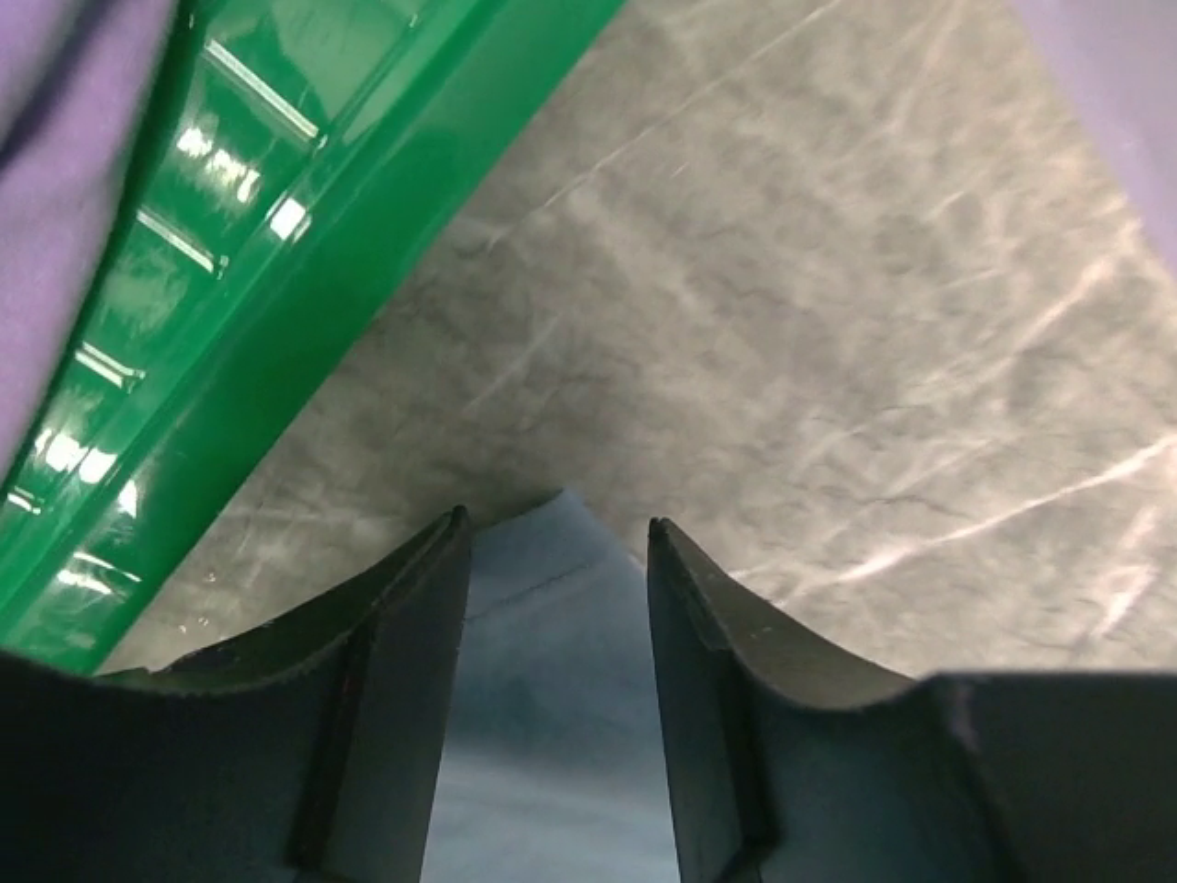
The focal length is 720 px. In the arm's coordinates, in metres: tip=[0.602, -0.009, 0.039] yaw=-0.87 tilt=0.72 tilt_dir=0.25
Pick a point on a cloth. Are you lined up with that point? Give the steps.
Cloth: at (79, 59)
Spot straight below the gripper: (534, 507)
Error right in the picture ≈ -0.072 m
Error up in the picture ≈ 0.082 m
Picture right, in the arm's axes = (cos(yaw), sin(yaw)) = (cos(-0.87), sin(-0.87)) = (0.645, -0.764)
Picture up, in the arm's axes = (-sin(yaw), cos(yaw)) = (0.764, 0.645)
Move = error right × picture right + error up × picture up = -0.072 × (0.645, -0.764) + 0.082 × (0.764, 0.645) = (0.016, 0.108) m
Target = tip + move = (0.602, -0.009) + (0.016, 0.108) = (0.618, 0.099) m
Length of the move = √(0.016² + 0.108²) = 0.109 m
Lined up (within 0.02 m)? 0.109 ≥ 0.02, so no
